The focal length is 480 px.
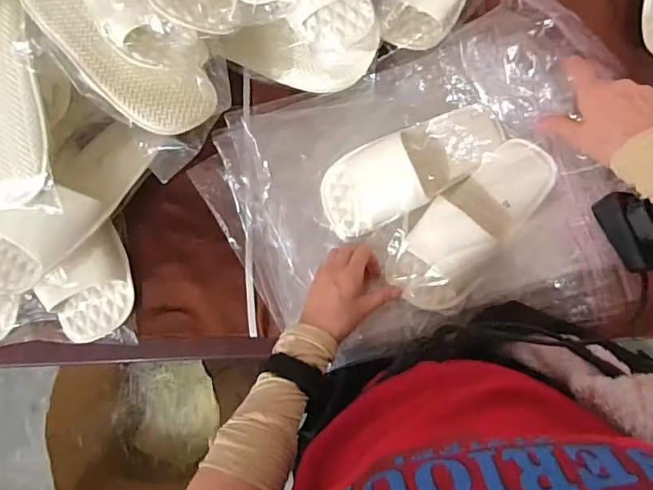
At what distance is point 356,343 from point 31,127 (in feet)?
1.42

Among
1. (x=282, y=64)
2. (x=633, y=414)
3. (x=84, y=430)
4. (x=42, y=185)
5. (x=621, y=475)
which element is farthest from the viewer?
(x=84, y=430)

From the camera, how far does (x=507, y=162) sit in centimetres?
55.6

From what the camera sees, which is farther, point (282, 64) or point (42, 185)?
point (282, 64)

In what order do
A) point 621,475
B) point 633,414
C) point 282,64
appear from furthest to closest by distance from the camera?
point 282,64 → point 633,414 → point 621,475

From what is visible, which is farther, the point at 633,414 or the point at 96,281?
the point at 96,281

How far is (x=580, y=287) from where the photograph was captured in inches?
22.30

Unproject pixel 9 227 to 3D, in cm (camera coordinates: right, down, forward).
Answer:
(-35.5, -2.0, 54.1)

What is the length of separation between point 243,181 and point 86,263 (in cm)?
22.2

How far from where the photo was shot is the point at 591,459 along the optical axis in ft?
0.84

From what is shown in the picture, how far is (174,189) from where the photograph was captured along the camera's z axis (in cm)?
60.1

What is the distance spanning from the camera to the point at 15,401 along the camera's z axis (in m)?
1.41

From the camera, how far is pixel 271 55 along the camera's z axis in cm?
59.8

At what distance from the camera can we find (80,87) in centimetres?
50.9

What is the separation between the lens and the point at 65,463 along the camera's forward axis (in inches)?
41.09

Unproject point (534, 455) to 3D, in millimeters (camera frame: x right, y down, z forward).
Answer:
(117, 118, 268)

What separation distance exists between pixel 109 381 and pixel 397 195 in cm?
94.2

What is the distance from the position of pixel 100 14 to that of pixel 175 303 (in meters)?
0.34

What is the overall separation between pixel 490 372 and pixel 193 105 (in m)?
0.40

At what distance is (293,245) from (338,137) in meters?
0.15

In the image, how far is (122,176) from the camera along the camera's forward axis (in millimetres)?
598

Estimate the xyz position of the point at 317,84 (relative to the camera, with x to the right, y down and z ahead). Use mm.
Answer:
(-11, -200, 585)
